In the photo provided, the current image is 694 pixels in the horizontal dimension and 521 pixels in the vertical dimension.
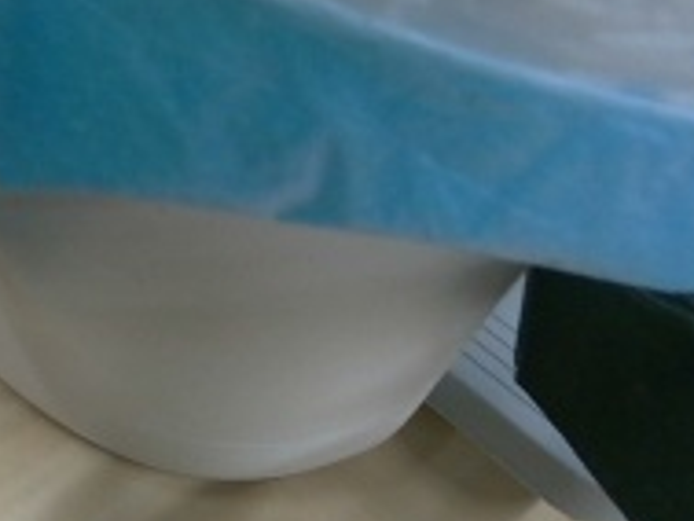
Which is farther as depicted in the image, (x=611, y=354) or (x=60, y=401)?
(x=60, y=401)

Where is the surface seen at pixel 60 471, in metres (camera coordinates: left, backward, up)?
(0.048, -0.132, -0.036)

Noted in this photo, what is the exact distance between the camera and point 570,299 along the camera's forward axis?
0.09 metres

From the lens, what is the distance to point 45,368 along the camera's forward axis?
0.11 meters

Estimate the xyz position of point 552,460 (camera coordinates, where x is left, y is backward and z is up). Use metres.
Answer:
(-0.027, -0.118, -0.027)

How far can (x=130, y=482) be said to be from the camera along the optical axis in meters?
0.13

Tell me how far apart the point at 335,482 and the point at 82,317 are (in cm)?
6.0

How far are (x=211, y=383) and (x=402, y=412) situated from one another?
32 mm

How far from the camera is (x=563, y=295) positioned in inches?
3.73

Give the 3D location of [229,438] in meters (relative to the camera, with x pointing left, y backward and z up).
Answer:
(0.019, -0.127, -0.028)

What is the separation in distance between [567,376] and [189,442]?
6.1cm

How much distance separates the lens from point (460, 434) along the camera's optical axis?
15.9cm

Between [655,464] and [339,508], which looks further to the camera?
[339,508]

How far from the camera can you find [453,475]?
6.02 inches

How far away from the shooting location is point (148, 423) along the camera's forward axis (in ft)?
0.41

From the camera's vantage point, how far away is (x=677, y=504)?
80mm

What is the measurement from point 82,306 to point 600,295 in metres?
0.06

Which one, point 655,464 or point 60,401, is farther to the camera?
point 60,401

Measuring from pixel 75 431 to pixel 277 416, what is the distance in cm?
3.8

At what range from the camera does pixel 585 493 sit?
0.12 metres

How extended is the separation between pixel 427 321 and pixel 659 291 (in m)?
0.03
